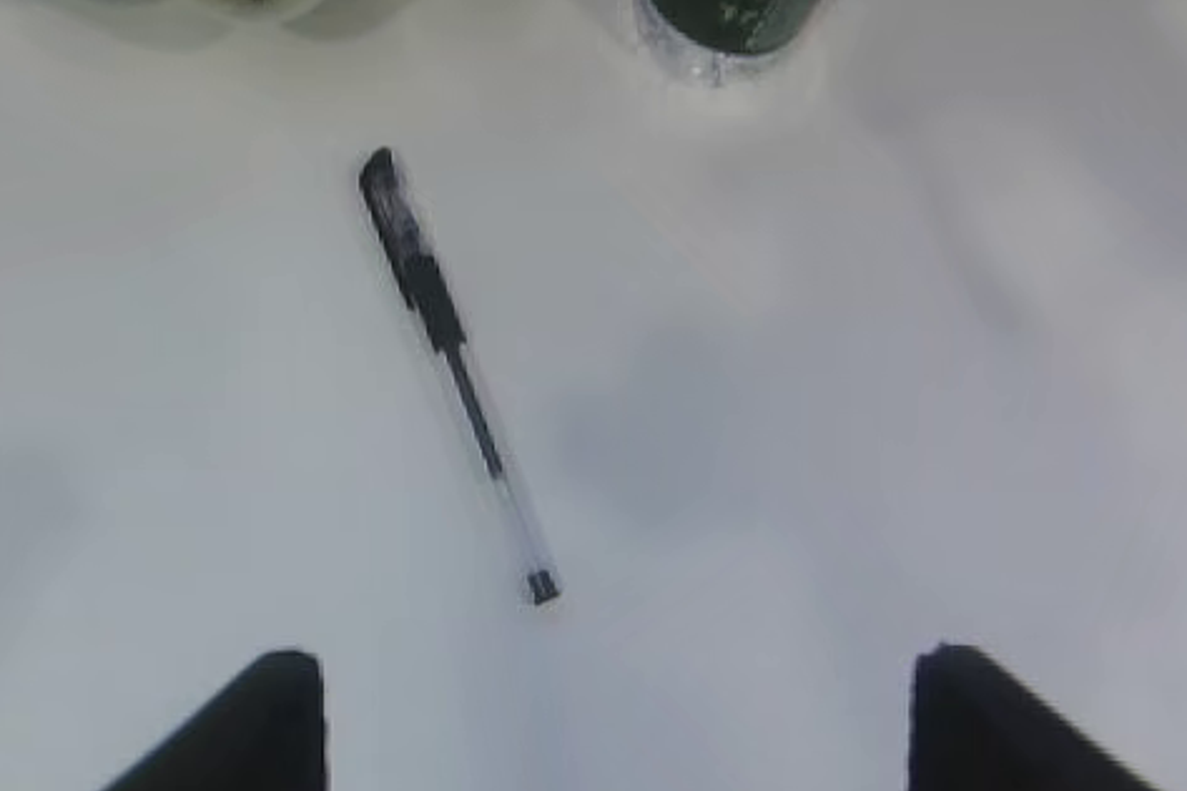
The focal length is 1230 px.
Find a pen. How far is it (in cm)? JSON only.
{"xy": [415, 269], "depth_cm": 37.9}
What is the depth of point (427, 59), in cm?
40.6
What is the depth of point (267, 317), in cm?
37.2
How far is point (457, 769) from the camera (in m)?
0.347
